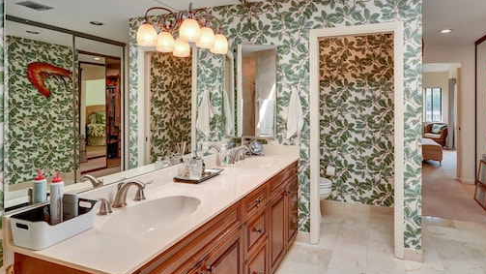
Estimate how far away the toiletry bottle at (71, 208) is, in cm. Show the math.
Opposite edges: (70, 193), (70, 219)
True size ≈ 11.1 cm
Size in pixels = 219 - 193 = 26 px
Focal length ≈ 280 px
Depth = focal length * true size / size in pixels = 280 * 11.1 / 26 = 119.5 cm
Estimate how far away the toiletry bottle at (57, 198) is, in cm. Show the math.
Opposite edges: (57, 171), (55, 224)
True size ≈ 22.1 cm
Size in pixels = sqrt((57 - 55)^2 + (224 - 171)^2) = 53 px
Depth = focal length * true size / size in pixels = 280 * 22.1 / 53 = 116.8 cm
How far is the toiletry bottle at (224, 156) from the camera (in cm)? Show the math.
Opposite edges: (223, 146), (224, 165)
True size ≈ 18.7 cm
Size in pixels = sqrt((224 - 223)^2 + (165 - 146)^2) = 19 px
Depth = focal length * true size / size in pixels = 280 * 18.7 / 19 = 275.6 cm
